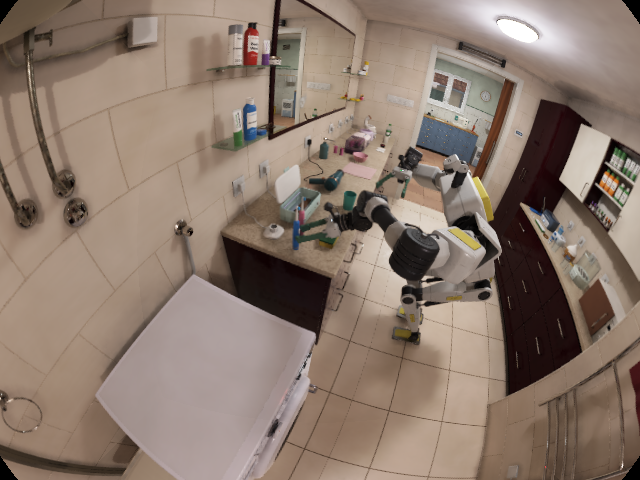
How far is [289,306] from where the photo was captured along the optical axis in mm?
1186

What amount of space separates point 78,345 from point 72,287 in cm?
20.5

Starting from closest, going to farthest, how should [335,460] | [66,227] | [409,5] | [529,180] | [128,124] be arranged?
1. [66,227]
2. [128,124]
3. [335,460]
4. [409,5]
5. [529,180]

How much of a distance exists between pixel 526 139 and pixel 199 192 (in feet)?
10.718

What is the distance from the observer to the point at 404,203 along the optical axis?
2.996 meters

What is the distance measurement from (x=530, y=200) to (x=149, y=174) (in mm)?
2996

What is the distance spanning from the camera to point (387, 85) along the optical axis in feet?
7.229

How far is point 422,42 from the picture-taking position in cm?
171.9

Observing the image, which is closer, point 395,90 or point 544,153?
point 544,153

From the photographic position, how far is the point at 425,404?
3.784 ft

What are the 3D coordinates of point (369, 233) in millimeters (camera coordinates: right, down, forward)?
(524, -69, 2426)

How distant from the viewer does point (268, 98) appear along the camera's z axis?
984 millimetres

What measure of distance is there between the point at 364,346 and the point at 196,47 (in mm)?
1829

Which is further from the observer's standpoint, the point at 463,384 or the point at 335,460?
the point at 463,384

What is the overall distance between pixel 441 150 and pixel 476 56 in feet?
12.472

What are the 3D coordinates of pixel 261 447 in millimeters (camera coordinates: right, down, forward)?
(-156, 555, 433)

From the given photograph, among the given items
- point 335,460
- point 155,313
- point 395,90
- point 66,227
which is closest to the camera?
point 66,227

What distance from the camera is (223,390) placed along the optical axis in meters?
0.494

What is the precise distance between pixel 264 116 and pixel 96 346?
1.209 m

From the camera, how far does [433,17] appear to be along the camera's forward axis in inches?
46.24

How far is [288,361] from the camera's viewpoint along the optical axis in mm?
589

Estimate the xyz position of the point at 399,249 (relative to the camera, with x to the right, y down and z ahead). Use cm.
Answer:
(18.5, 2.2, 52.0)

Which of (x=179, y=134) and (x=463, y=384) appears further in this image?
(x=463, y=384)
